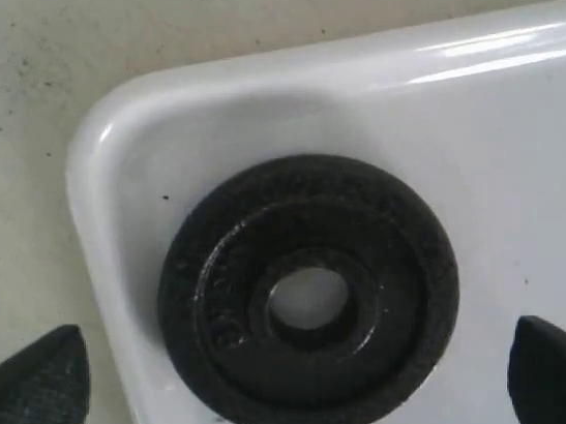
To put the white tray at <502, 112> at the image centre by sliding the object itself, should it move left or right? -> Left
Would the NumPy slice img[:, :img.shape[1] // 2] include the part of the white tray at <502, 112>? -> No
